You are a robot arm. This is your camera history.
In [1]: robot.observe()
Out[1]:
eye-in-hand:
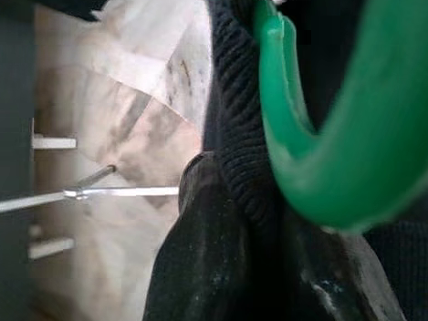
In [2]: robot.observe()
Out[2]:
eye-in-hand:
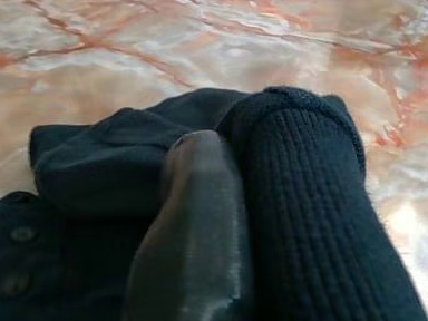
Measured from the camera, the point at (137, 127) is 8.8 in away.
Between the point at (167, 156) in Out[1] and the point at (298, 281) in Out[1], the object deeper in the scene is the point at (167, 156) in Out[1].
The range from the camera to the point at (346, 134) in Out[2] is 3.5 in.
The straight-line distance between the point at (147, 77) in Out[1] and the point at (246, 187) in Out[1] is 45.9 in.
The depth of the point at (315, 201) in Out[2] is 2.8 in.
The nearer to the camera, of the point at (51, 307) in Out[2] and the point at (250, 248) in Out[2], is the point at (250, 248) in Out[2].
